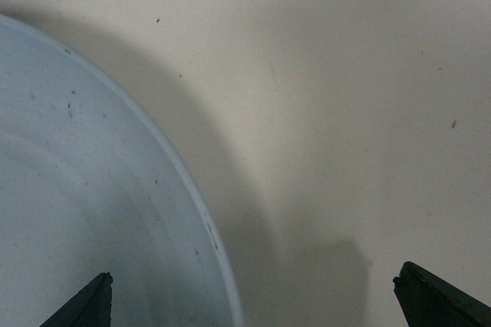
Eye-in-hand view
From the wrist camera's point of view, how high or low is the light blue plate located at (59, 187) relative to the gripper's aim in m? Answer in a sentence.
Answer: Offset is 0.016 metres up.
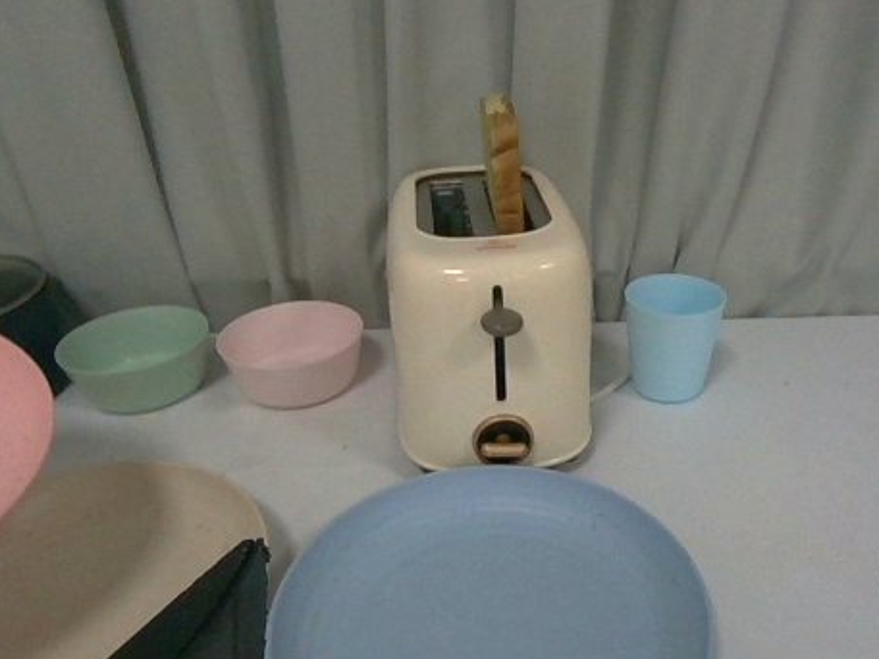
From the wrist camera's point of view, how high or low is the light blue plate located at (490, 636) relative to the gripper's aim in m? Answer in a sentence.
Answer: Offset is 0.254 metres down.
